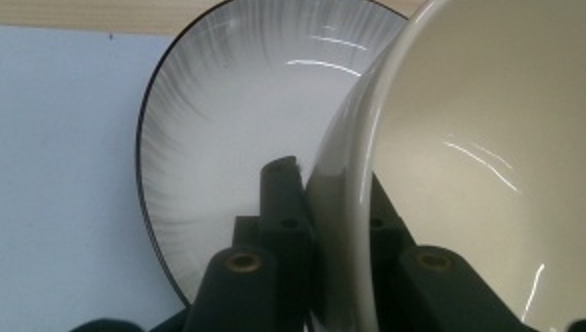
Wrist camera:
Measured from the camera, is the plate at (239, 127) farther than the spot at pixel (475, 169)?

Yes.

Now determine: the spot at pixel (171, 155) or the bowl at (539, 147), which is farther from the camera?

The spot at pixel (171, 155).

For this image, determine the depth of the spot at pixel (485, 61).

11.7cm.

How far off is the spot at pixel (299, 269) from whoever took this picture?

7.5cm.

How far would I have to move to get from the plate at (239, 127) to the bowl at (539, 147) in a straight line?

11.3cm.

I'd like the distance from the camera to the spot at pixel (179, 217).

15.9cm.

